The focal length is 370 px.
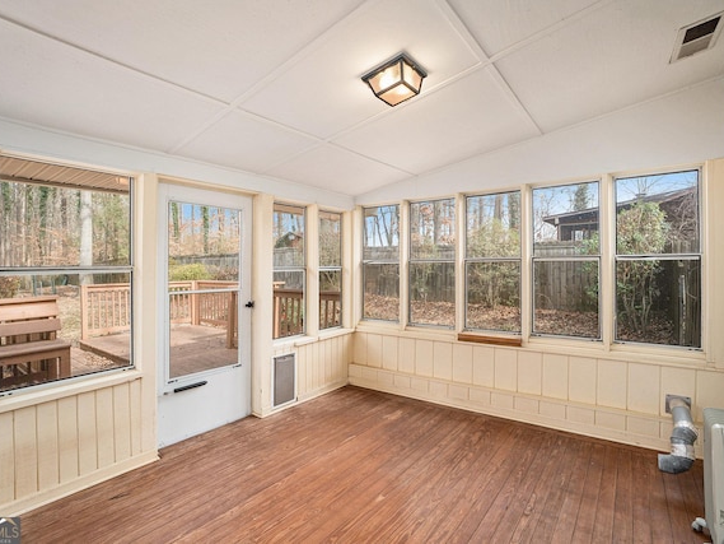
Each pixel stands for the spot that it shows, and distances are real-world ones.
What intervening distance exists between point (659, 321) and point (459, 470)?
2.13 meters

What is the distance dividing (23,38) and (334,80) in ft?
4.79

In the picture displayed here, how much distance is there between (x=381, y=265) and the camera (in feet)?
15.2

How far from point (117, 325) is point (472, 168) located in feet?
11.6

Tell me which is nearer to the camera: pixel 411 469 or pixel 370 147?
pixel 411 469

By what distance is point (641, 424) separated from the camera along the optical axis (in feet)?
10.2

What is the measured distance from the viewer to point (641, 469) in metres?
2.75

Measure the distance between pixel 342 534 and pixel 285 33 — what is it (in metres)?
2.61

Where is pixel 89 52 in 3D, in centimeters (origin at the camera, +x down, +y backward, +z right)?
(-102, -167, -127)

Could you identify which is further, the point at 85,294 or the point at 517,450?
the point at 517,450

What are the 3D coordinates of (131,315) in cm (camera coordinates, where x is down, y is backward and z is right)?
(33, -271, -174)

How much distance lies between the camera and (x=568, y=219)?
3567mm

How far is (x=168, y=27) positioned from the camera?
1604mm

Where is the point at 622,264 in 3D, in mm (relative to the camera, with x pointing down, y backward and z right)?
(-67, -3337, 2277)

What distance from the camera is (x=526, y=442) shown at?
3158mm

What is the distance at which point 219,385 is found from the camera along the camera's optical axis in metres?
3.33

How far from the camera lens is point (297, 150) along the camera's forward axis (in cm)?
312

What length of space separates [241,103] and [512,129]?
2311mm

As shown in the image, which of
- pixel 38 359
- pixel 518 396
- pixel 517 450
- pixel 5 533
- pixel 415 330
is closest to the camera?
pixel 5 533

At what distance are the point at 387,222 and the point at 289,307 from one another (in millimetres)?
1594

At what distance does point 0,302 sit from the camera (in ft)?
7.01

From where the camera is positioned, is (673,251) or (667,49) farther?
(673,251)

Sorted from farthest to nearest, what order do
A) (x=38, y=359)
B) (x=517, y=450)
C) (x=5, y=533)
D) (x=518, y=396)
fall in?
(x=518, y=396), (x=517, y=450), (x=38, y=359), (x=5, y=533)
